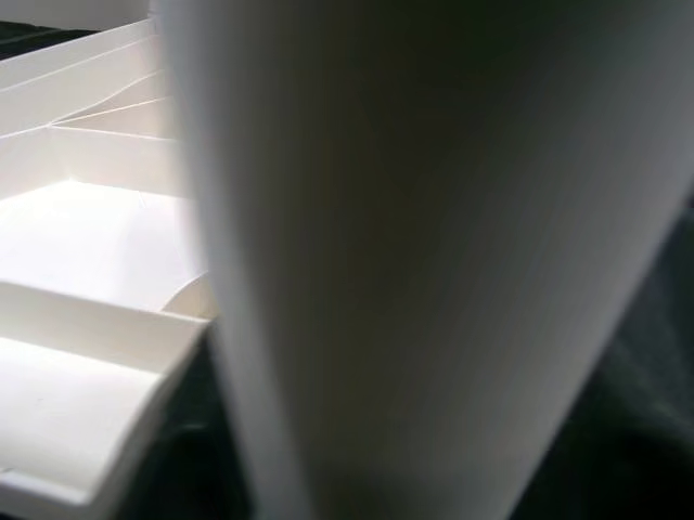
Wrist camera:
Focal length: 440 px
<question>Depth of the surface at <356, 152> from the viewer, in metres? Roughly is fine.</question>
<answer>0.05 metres.</answer>
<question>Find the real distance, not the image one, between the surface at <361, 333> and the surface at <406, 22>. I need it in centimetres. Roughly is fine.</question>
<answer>4 centimetres.</answer>
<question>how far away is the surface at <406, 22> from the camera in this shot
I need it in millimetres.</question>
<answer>43 millimetres.</answer>
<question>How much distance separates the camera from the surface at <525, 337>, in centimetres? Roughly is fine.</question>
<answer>6 centimetres.</answer>
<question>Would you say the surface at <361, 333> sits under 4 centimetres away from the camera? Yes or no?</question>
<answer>No.</answer>
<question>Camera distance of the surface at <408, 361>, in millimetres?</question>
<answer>61 millimetres.</answer>
